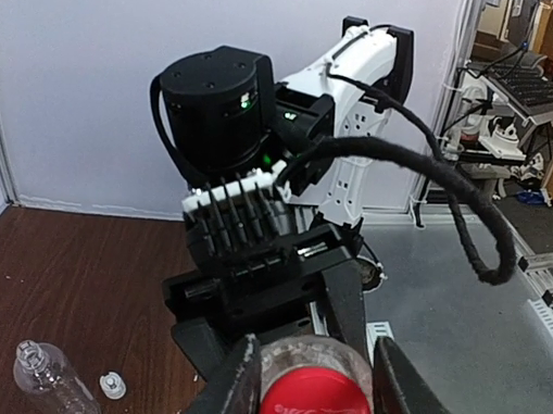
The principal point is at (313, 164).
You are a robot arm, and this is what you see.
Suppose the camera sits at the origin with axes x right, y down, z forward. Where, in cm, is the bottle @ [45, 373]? (-27.4, 21.4, 26.1)
